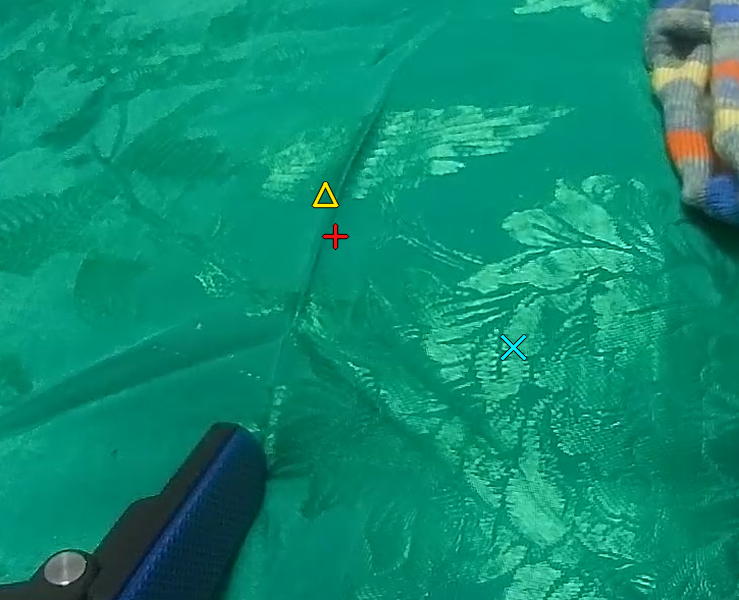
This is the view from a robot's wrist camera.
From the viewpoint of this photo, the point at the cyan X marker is 107 mm away.
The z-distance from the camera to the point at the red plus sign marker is 133 mm.
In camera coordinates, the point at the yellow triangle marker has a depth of 143 mm.
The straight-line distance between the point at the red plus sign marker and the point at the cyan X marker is 47 mm.
